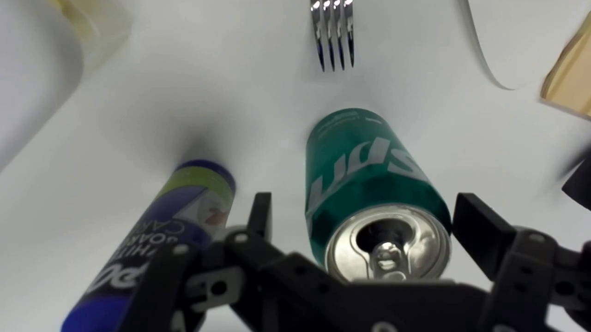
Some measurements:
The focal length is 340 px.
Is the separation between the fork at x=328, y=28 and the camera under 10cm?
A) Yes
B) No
B)

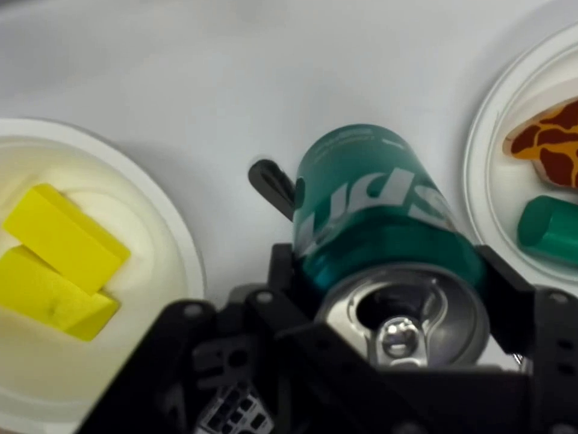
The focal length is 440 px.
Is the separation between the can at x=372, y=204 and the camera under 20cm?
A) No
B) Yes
B)

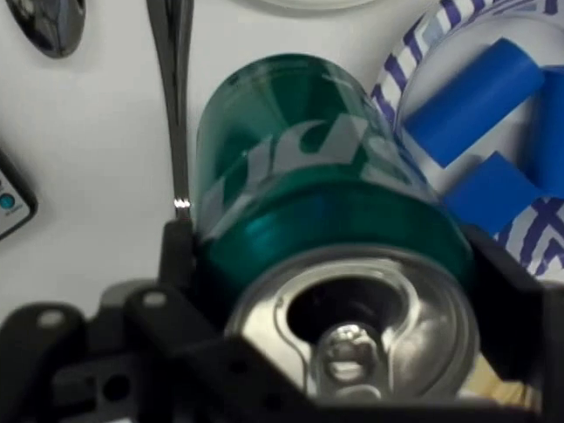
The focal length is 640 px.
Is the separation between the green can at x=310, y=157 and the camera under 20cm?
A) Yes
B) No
A)

